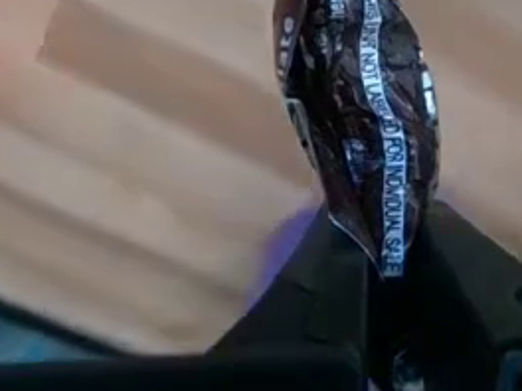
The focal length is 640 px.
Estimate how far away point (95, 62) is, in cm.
30.2
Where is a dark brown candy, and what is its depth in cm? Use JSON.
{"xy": [356, 83], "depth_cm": 8.5}
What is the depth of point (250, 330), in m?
0.063
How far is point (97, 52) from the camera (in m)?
0.299
